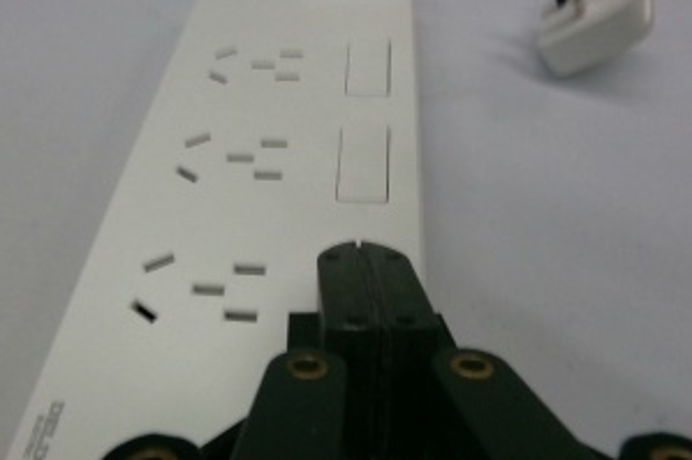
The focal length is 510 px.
Query: Measure the switch @ column 364, row 139 to the power strip @ column 271, row 172, straight line. No need to be exact. Reply in plain English.
Result: Best guess: 0.03m.
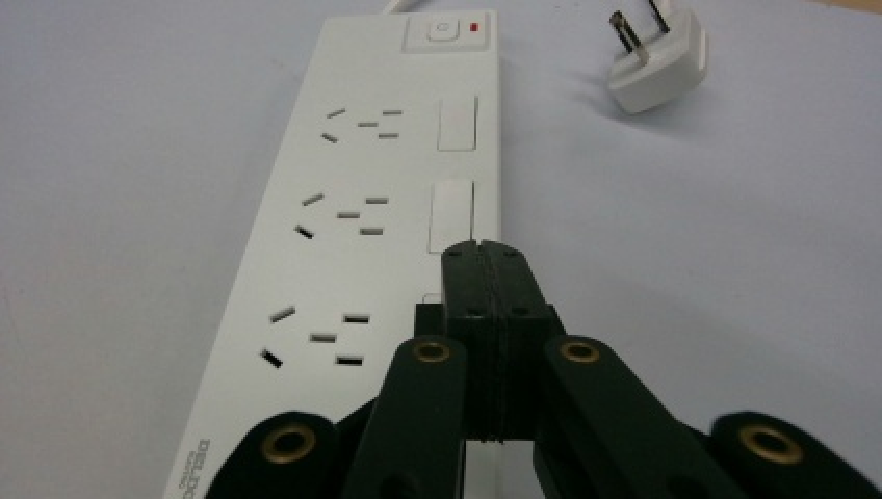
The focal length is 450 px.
Query: Measure the power strip @ column 381, row 194 to the switch @ column 458, row 104, straight line. No need to be exact. Reply in plain English.
Result: Best guess: 0.05m.
